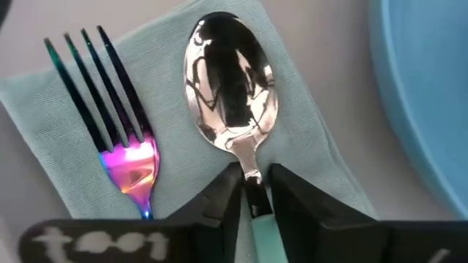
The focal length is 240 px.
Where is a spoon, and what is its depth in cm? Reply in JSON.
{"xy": [230, 95], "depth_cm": 9.9}
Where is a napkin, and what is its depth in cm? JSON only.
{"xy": [293, 139], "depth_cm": 10.7}
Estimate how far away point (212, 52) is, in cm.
9.9
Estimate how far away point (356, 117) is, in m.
0.11
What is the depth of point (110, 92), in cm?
10.0
